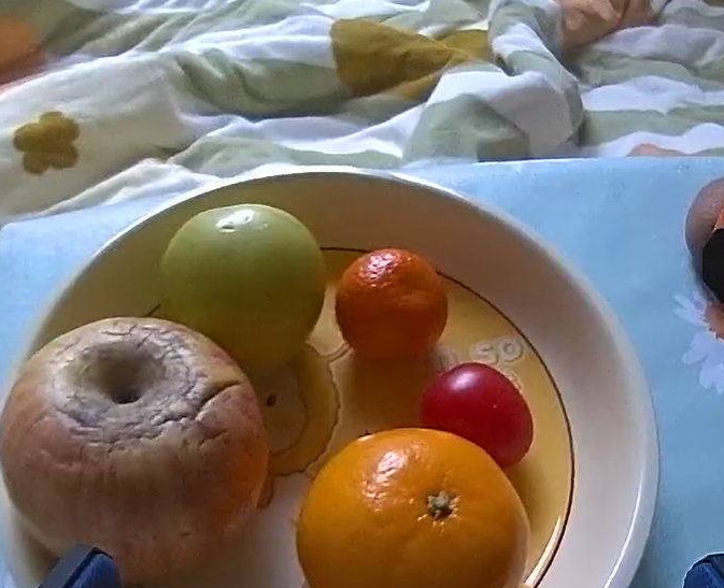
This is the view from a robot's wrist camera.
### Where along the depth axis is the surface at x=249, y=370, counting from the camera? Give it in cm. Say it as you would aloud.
twenty centimetres

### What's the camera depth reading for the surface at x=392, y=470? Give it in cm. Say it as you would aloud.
fifteen centimetres

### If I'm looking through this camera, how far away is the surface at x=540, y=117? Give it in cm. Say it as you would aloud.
fifty-six centimetres

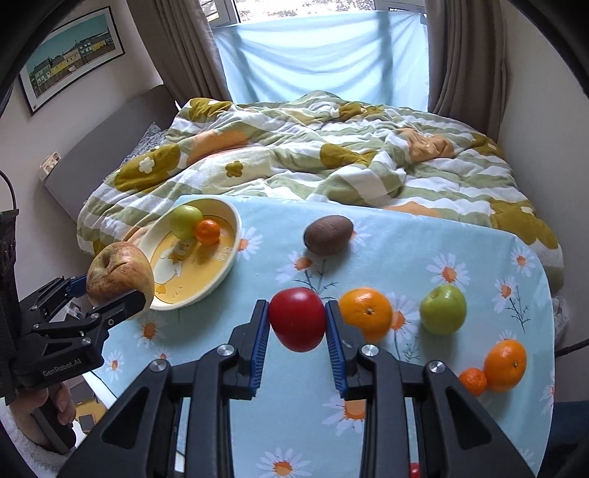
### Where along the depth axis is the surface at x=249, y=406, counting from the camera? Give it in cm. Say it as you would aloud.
twenty centimetres

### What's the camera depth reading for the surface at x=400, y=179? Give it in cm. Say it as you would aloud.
fifty-nine centimetres

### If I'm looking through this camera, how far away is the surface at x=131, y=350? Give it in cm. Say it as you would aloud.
twenty-five centimetres

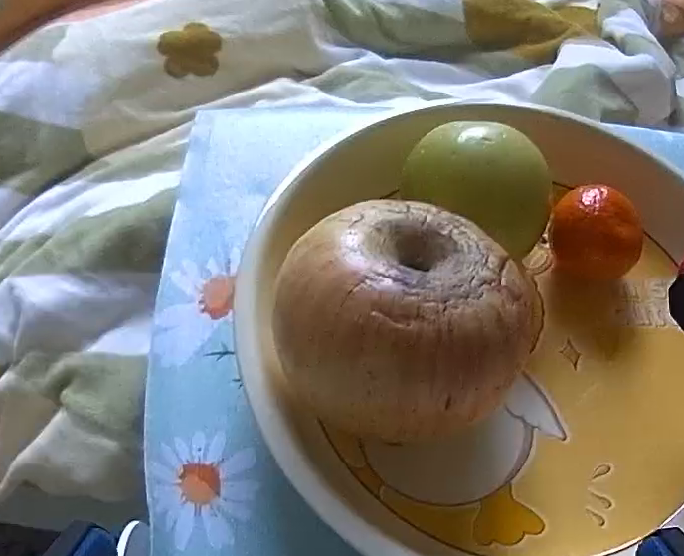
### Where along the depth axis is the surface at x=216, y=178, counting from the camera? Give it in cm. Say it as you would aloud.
twenty-seven centimetres

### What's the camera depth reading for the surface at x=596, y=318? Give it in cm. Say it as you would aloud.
twenty-two centimetres

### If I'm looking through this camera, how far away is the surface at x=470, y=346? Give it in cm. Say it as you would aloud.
fourteen centimetres

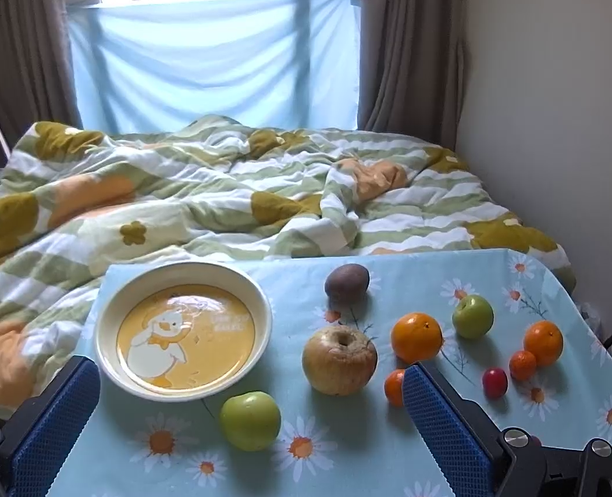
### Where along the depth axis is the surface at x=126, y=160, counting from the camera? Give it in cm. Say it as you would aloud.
eighty-nine centimetres

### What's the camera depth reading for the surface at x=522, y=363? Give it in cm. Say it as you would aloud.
thirty-five centimetres

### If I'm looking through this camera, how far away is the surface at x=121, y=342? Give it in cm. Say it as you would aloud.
thirty-seven centimetres

